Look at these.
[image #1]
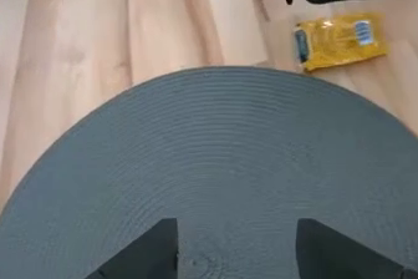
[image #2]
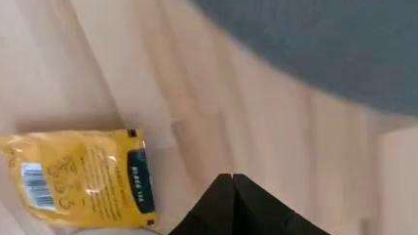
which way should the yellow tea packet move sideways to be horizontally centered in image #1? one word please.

Left.

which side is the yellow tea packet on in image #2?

Left.

